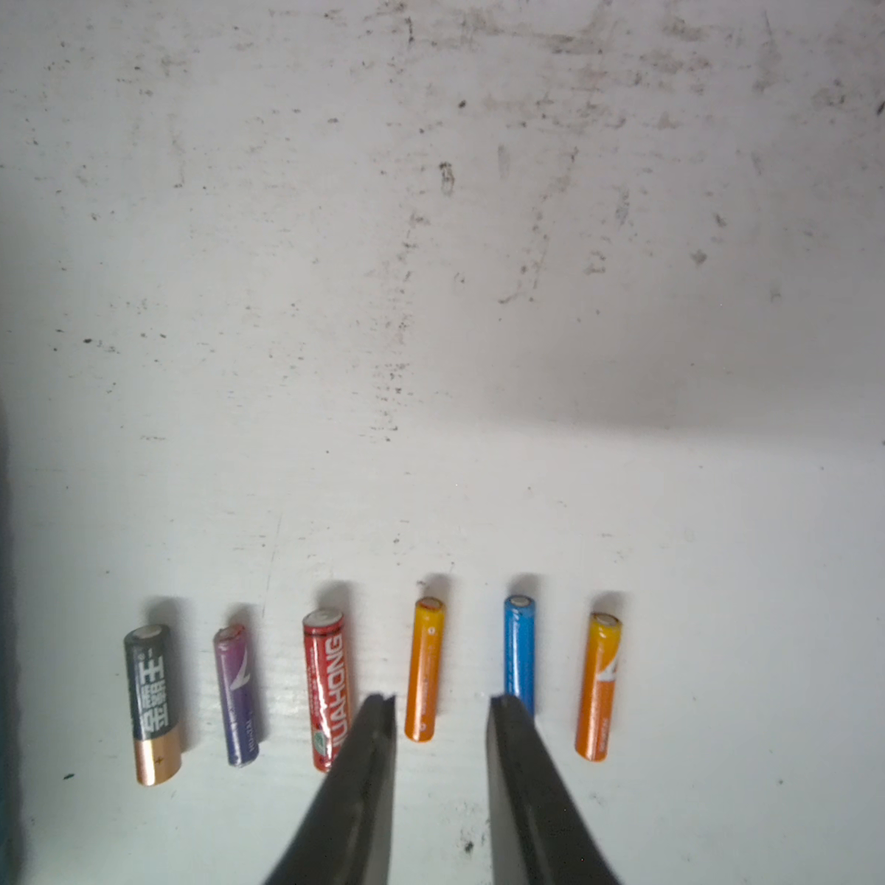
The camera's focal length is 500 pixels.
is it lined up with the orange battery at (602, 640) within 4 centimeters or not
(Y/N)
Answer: N
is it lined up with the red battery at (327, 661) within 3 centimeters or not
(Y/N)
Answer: N
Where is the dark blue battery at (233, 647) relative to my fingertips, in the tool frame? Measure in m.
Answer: 0.065 meters left; 0.041 meters down; 0.054 meters forward
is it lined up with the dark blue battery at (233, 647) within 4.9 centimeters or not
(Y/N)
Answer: N
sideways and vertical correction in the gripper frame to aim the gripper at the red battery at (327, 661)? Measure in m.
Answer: 0.033 meters left; 0.040 meters down
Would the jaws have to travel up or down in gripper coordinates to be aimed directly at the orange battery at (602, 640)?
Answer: down
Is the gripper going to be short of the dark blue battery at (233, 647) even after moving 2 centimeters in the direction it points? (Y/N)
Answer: Y
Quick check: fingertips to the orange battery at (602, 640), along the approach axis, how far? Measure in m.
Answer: 0.050 meters
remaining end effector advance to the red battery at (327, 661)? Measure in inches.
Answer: 1.9 inches
